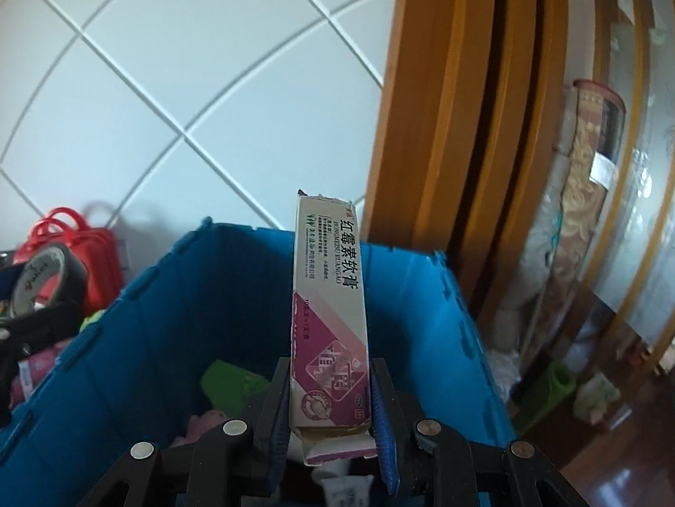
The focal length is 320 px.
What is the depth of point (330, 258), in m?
0.130
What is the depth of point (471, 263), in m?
0.775
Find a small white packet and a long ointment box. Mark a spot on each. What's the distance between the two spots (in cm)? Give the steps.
Small white packet: pixel (348, 503), depth ≈ 35.3 cm
Long ointment box: pixel (330, 315), depth ≈ 11.9 cm
Offset across the image ≈ 28.7 cm
Depth offset = 35.3 - 11.9 = 23.4 cm
Total distance = √(offset across the image² + depth offset²) = √(28.7² + 23.4²) = 37.0 cm
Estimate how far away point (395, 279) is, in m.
0.516
